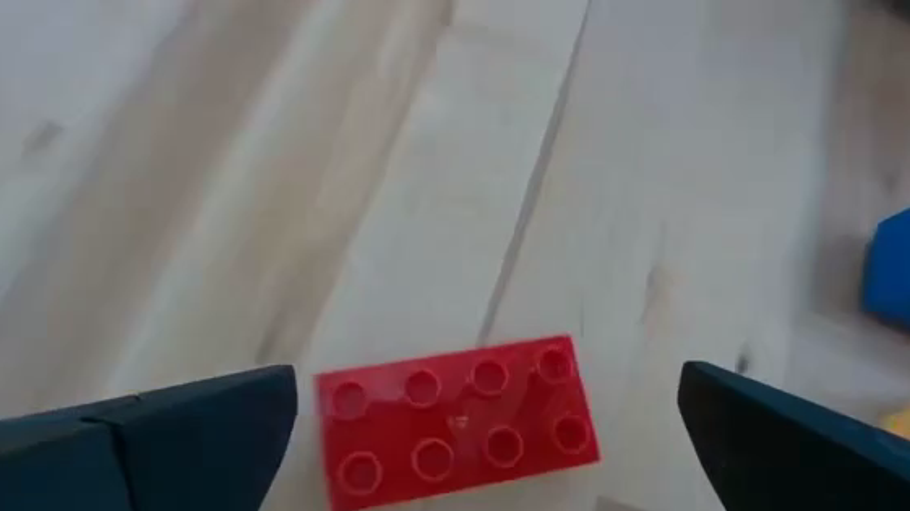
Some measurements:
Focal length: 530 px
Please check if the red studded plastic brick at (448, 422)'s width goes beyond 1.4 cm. Yes.
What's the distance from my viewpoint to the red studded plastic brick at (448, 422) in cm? 12.1 cm.
